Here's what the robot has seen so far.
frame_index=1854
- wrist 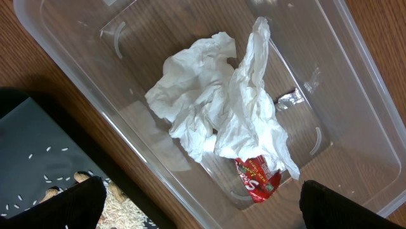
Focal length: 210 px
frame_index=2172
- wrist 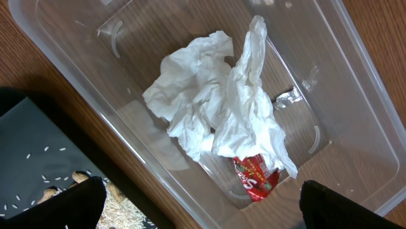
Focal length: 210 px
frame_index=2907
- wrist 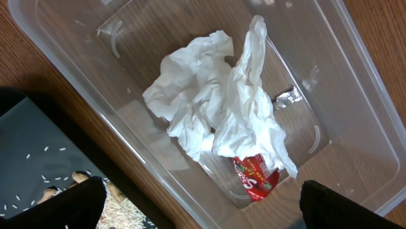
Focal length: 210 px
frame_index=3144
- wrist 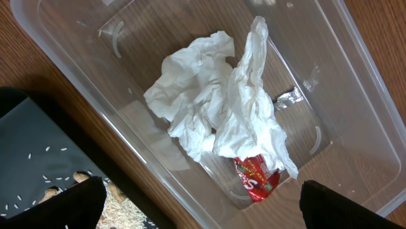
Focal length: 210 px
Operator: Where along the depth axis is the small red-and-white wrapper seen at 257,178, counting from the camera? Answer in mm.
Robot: 222 mm
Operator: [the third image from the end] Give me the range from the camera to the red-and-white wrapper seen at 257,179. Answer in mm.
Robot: 218 mm
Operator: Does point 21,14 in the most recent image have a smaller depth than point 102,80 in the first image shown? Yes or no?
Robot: yes
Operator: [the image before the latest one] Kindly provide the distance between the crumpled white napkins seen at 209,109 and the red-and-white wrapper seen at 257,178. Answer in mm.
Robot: 92 mm
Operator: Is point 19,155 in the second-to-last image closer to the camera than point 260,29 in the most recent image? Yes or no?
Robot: no
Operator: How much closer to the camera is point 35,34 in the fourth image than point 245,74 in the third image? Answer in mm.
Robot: 41 mm
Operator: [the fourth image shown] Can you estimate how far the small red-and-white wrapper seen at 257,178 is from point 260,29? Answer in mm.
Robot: 148 mm
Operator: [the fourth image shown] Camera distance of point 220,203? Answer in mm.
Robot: 281 mm
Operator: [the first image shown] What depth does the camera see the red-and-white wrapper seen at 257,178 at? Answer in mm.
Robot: 218 mm
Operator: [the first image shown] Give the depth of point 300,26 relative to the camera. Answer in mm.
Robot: 227 mm
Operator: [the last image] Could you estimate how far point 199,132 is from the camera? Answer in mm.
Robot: 218 mm
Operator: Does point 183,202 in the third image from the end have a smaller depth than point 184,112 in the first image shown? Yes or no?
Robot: yes
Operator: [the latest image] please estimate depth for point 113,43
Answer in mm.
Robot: 225 mm
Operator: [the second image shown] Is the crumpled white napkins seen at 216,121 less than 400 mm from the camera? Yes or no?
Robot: yes
